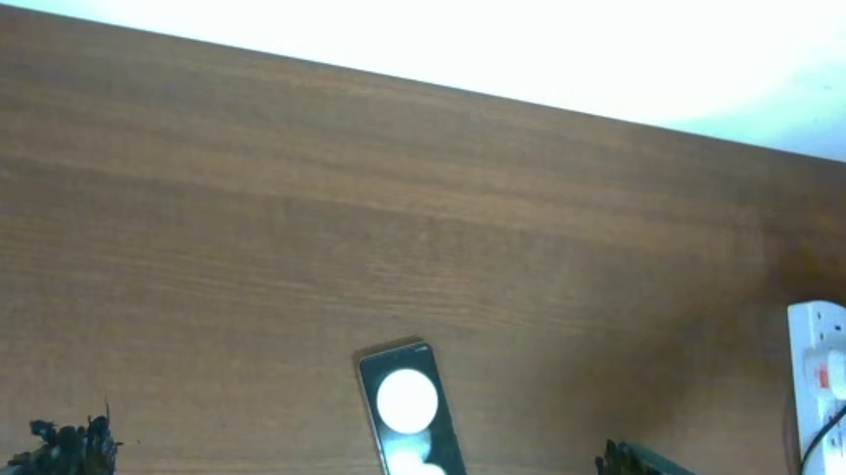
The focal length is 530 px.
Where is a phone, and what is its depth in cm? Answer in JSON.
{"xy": [410, 419], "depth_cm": 47.3}
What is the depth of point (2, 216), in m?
0.444
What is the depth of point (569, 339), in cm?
52.7
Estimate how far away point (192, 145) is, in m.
0.490
